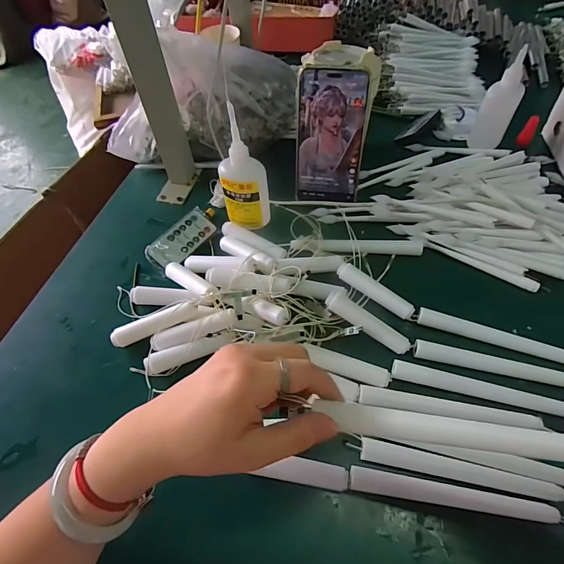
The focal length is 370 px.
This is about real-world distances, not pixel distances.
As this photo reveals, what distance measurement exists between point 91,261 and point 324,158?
1.025ft

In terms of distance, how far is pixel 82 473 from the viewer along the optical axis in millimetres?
226

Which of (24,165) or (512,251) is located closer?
(512,251)

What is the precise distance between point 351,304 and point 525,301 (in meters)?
0.195

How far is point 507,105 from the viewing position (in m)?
0.509

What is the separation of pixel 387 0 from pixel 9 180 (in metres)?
1.965

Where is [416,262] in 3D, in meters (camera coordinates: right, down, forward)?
(0.157, -0.023, 0.434)

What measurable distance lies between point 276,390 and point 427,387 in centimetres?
19.7

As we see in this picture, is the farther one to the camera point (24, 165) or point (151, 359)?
point (24, 165)

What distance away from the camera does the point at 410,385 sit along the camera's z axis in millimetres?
345

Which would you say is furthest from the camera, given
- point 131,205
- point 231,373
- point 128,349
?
point 131,205

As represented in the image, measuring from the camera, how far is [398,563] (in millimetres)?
280

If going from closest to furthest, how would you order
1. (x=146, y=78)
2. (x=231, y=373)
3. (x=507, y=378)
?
(x=231, y=373), (x=507, y=378), (x=146, y=78)

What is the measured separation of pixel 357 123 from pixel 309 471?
14.12 inches

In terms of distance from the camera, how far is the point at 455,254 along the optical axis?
430mm

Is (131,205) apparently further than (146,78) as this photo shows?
Yes

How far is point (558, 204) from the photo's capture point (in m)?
0.453

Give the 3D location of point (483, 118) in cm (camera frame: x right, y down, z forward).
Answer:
(28.3, -23.0, 52.3)

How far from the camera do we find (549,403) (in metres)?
0.330

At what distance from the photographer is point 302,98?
0.418 m

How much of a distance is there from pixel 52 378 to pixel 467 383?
0.403m

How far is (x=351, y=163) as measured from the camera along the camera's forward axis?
0.455 m

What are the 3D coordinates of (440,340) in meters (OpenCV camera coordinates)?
(0.162, 0.060, 0.381)
